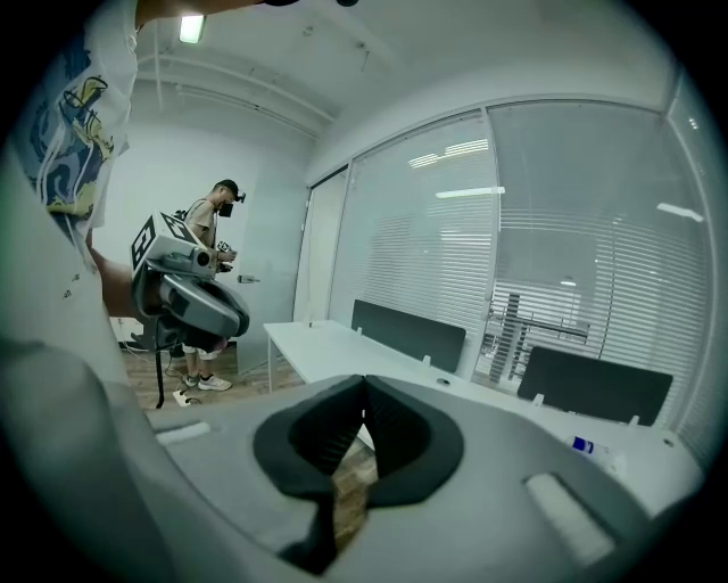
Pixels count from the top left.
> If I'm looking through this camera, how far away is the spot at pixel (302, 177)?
It's roughly 87.5 in from the lens.
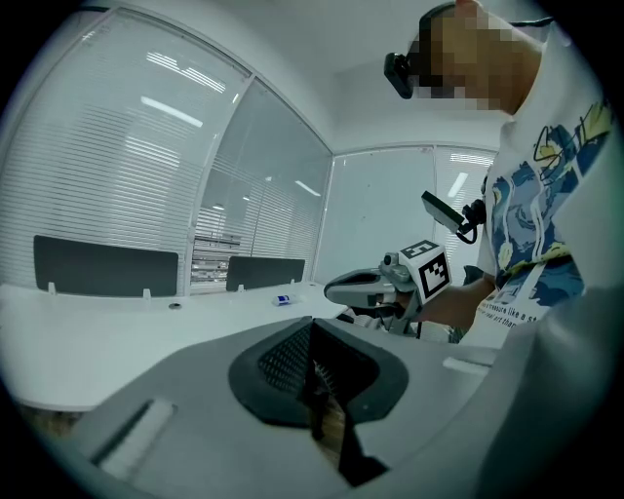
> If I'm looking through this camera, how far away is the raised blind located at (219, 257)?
It's roughly 32.5 in from the lens.
